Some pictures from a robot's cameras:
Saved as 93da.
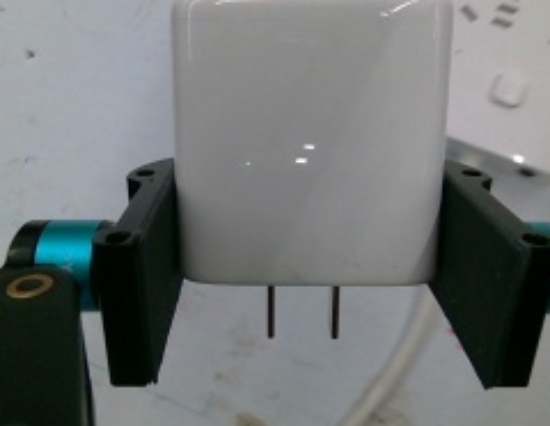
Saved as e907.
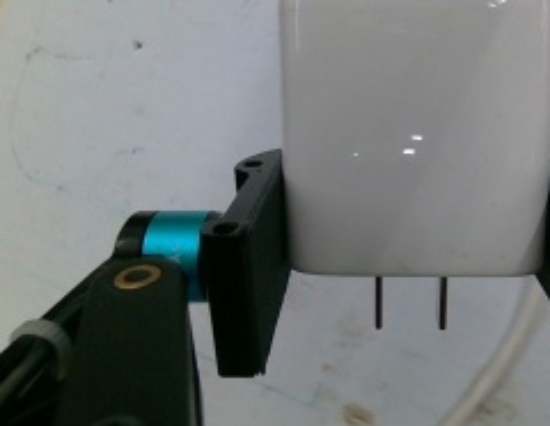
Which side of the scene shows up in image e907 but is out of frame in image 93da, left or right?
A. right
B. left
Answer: B
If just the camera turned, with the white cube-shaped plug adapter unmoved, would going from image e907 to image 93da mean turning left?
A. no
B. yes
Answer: A
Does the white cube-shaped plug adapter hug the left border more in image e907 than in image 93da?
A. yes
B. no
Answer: B
